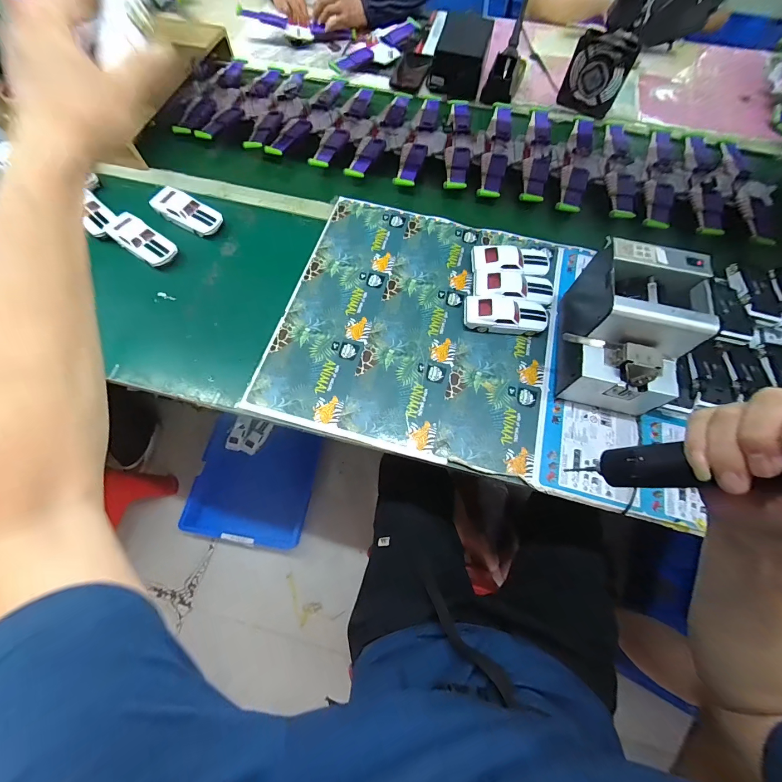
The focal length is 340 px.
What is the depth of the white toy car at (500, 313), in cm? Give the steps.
Opposite edges: (463, 312), (548, 319)
Physical span ≈ 13.8 cm
Apparent span = √((548 - 463)² + (319 - 312)²) = 85 px
Distance from the camera = focal length × physical span / apparent span = 340 × 13.8 / 85 = 55.2 cm
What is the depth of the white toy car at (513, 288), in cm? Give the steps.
Opposite edges: (473, 279), (553, 292)
Physical span ≈ 13.6 cm
Apparent span = √((553 - 473)² + (292 - 279)²) = 81 px
Distance from the camera = focal length × physical span / apparent span = 340 × 13.6 / 81 = 57.1 cm
